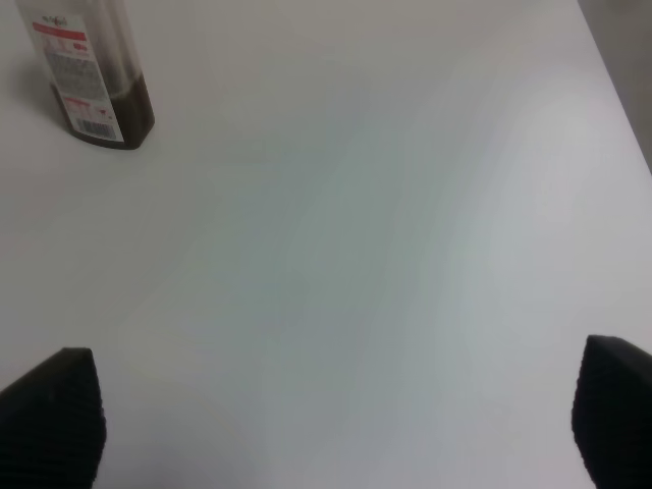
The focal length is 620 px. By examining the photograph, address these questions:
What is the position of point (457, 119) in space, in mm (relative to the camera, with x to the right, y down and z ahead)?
(101, -98, 483)

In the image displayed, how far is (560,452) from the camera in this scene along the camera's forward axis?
1.057 ft

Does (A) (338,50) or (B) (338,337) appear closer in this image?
(B) (338,337)

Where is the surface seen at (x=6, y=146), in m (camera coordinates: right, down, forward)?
(-0.218, -0.067, 0.426)

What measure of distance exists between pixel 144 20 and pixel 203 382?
1.124 ft

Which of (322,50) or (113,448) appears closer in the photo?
(113,448)

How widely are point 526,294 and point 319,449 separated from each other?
162 millimetres

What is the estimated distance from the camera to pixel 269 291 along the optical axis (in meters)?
0.370

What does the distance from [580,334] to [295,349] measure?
0.550ft

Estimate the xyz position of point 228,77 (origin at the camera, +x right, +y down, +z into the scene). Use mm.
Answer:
(-79, -132, 492)

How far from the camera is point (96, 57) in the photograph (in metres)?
0.375

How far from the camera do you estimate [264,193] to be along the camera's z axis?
419 mm

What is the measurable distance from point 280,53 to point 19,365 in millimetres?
316

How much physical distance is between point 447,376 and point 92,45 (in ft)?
0.919

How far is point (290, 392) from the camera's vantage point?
330 mm

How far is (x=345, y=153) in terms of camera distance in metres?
0.450

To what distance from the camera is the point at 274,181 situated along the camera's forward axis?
0.426 m

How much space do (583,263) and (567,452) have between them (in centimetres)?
13.1

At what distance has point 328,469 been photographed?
0.307m

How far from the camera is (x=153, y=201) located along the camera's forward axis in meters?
0.406

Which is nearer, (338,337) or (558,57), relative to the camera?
(338,337)
